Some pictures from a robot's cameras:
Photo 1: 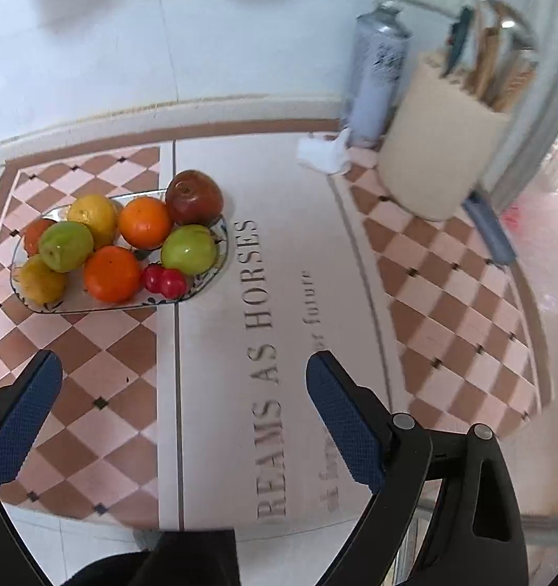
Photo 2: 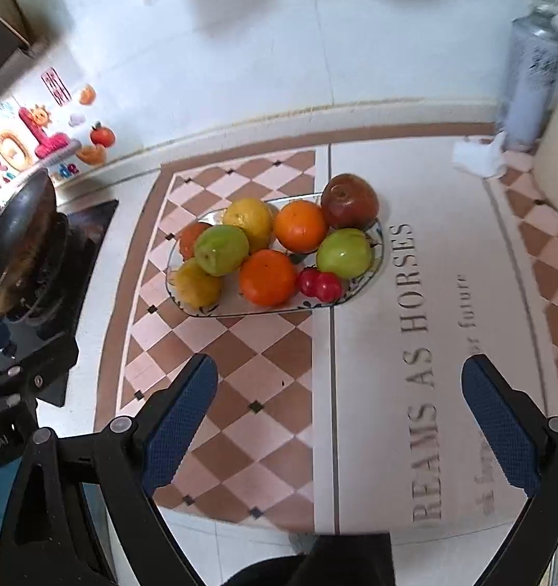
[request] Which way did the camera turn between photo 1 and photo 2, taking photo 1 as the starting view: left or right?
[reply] left
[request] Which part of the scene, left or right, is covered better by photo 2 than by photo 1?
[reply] left
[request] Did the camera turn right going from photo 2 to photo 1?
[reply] yes
